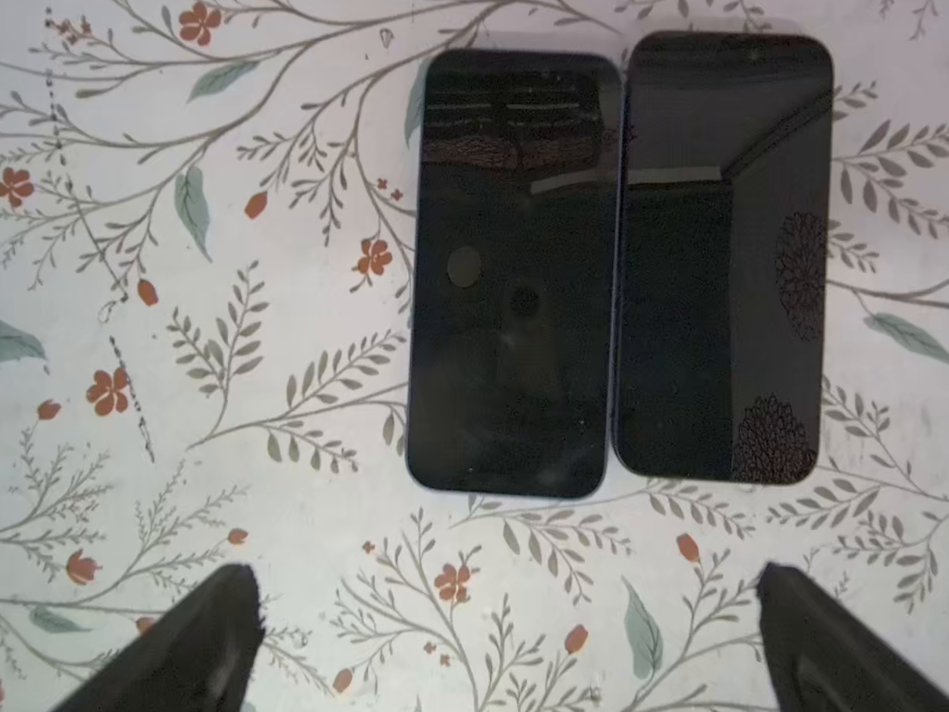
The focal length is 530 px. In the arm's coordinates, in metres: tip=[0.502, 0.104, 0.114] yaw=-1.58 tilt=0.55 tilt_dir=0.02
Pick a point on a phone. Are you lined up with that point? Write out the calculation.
Phone: pixel (508, 393)
Where the gripper would land: (517, 479)
Gap right in the image ≈ -0.003 m
Gap up in the image ≈ 0.028 m
Image right, in the arm's axes = (cos(yaw), sin(yaw)) = (cos(-1.58), sin(-1.58)) = (-0.009, -1.000)
Image up, in the arm's axes = (-sin(yaw), cos(yaw)) = (1.000, -0.009)
Move = gap right * image right + gap up * image up = -0.003 * (-0.009, -1.000) + 0.028 * (1.000, -0.009) = (0.028, 0.003) m
New position = tip + move = (0.502, 0.104) + (0.028, 0.003) = (0.530, 0.107) m
Distance to move = sqrt(0.028^2 + 0.003^2) = 0.028 m
Lined up (within 0.02 m)? 0.028 >= 0.02, so no
